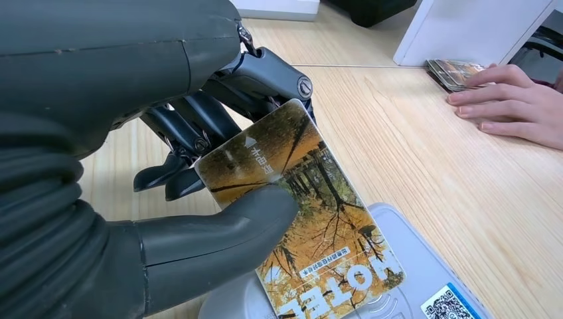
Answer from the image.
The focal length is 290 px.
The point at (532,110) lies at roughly 30.0cm from the camera.
